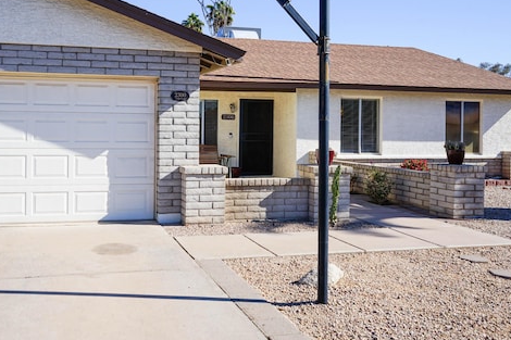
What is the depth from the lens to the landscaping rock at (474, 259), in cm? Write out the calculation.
Edge pixels: (459, 257), (488, 260)
Actual size parallel to the image plane: about 38.1 cm
Size in the image = sqrt((488 - 459)^2 + (260 - 257)^2) = 29 px
Focal length: about 540 px
Distance from the camera = focal length * actual size / size in the image = 540 * 38.1 / 29 = 709.4 cm
